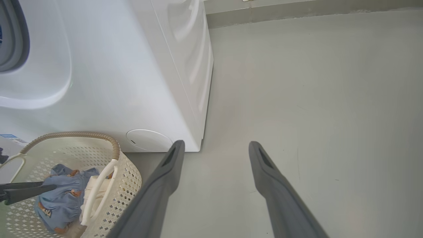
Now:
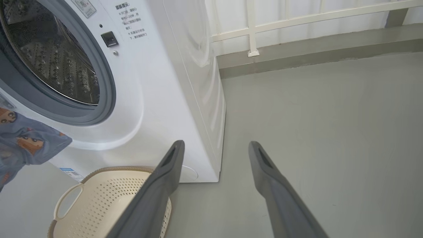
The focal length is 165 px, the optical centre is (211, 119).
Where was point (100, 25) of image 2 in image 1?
out of view
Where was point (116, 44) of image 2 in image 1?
out of view
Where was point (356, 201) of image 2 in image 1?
[365, 176]
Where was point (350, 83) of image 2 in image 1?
[361, 39]
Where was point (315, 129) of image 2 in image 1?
[319, 90]
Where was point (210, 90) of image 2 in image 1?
[189, 26]
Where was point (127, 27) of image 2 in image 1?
out of view
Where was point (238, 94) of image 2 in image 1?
[228, 46]
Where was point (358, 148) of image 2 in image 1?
[369, 113]
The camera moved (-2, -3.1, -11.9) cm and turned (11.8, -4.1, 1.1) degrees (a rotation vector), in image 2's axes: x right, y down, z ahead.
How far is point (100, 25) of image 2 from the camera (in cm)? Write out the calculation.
Same point in image 1: out of view, so can't triangulate
Estimated depth ~ 24.9 cm
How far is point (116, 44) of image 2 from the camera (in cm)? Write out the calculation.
Same point in image 1: out of view, so can't triangulate
Estimated depth ~ 26.4 cm
